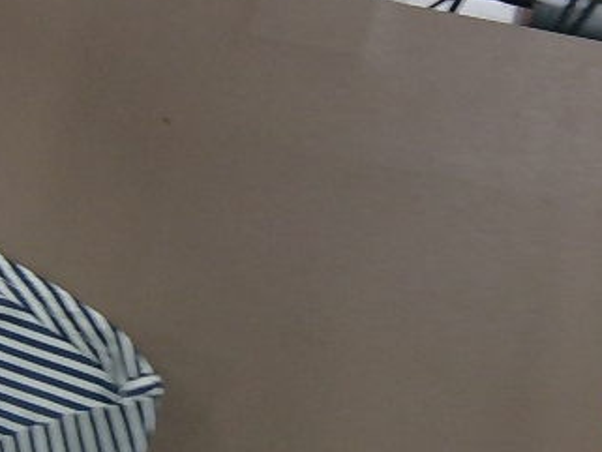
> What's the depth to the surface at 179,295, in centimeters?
It's about 35.9 centimeters away.
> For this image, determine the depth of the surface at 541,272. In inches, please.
14.2 inches from the camera.
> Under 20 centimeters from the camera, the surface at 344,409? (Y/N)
N
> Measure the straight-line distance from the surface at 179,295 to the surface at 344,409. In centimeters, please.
roughly 8.2 centimeters
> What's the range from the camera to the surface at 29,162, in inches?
It's roughly 14.8 inches from the lens.
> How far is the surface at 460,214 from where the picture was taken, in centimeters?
About 36.8 centimeters.
